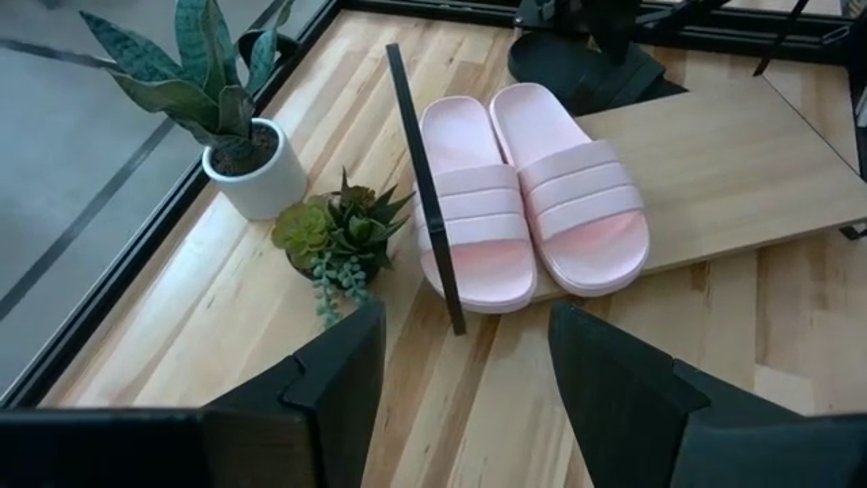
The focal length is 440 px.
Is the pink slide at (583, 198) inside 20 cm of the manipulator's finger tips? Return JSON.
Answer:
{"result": false}
